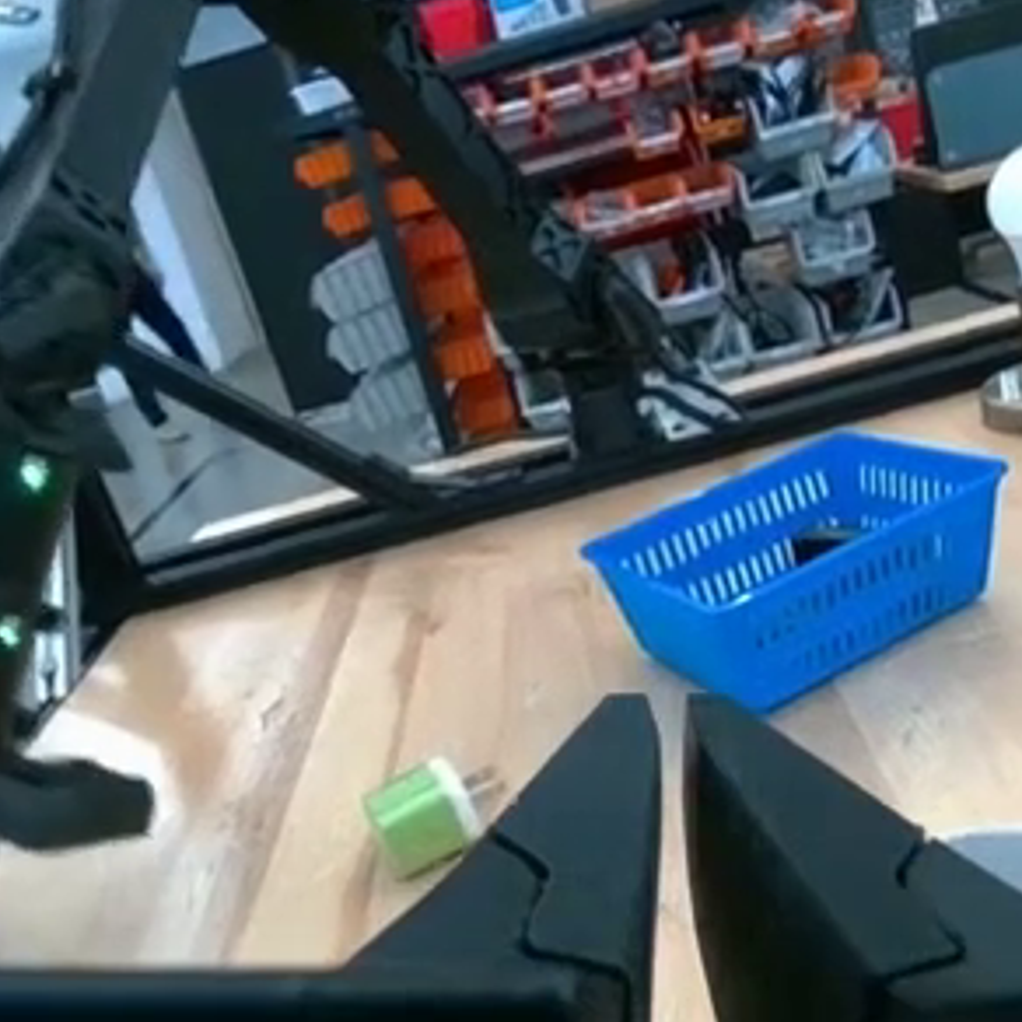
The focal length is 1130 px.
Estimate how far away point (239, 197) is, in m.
3.609
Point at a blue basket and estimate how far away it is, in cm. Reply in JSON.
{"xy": [761, 624], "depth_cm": 42.8}
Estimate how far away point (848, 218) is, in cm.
216.6
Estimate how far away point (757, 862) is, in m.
0.076
